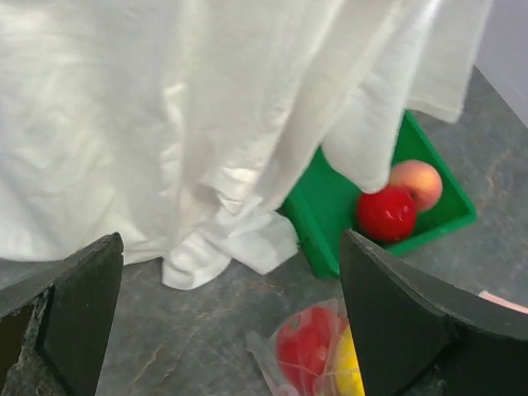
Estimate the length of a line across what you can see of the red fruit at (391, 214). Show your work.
Actual span ≈ 7.2 cm
Opposite edges: (356, 214), (416, 214)
Apparent span = 416 − 356 = 60 px
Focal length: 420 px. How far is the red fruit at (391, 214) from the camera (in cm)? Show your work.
Depth = focal length × actual span ÷ apparent span = 420 × 7.2 ÷ 60 = 50.4 cm
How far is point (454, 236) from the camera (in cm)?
60.6
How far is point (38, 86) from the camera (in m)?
0.248
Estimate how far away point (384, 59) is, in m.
0.221
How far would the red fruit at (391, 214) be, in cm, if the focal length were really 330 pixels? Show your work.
Depth = focal length × actual span ÷ apparent span = 330 × 7.2 ÷ 60 = 39.6 cm
